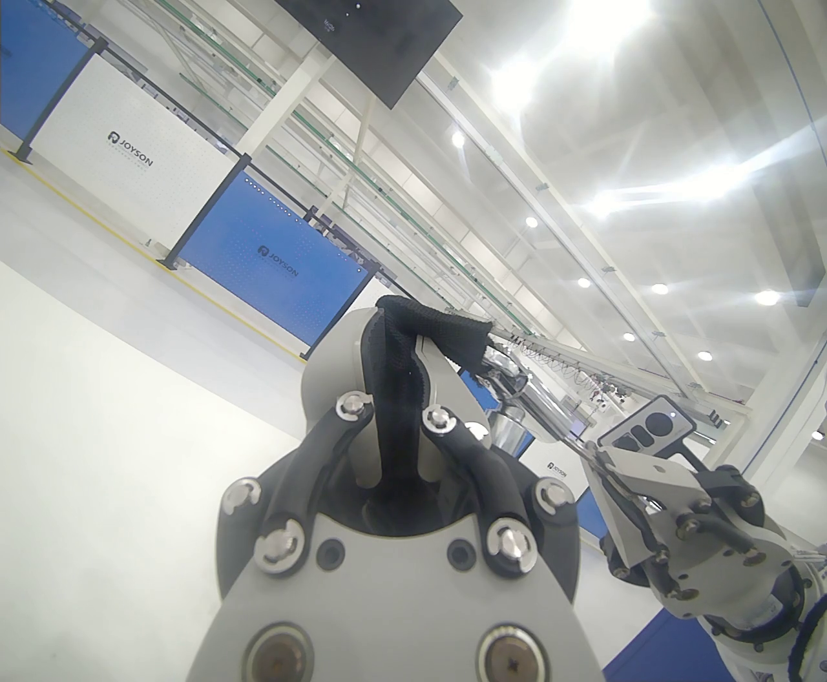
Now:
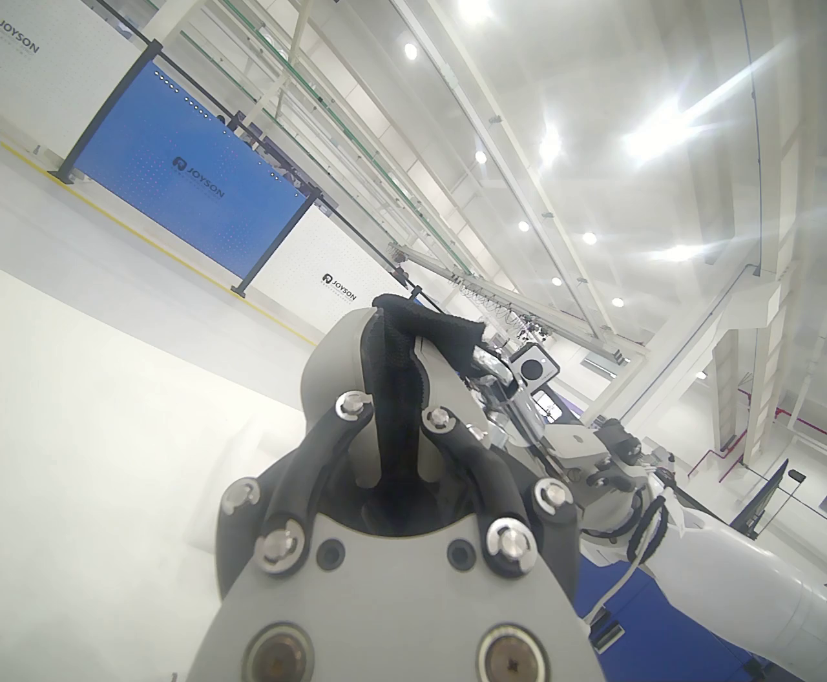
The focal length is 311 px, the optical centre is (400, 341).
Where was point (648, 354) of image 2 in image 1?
[750, 414]
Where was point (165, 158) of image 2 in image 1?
[252, 247]
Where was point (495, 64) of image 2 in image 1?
[538, 139]
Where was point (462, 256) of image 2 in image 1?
[520, 317]
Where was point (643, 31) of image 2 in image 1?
[683, 86]
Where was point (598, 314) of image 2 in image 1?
[683, 371]
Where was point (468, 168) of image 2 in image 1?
[519, 233]
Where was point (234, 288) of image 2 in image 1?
[302, 354]
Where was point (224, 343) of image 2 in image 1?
[290, 405]
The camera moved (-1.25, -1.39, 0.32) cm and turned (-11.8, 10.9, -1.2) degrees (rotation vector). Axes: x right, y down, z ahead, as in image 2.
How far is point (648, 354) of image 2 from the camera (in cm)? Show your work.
Match in image 1: (750, 414)
Lens distortion: too large to triangulate
Estimated depth ≈ 418.2 cm
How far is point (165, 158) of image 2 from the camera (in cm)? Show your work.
Match in image 1: (252, 247)
Lens distortion: too large to triangulate
Estimated depth ≈ 224.8 cm
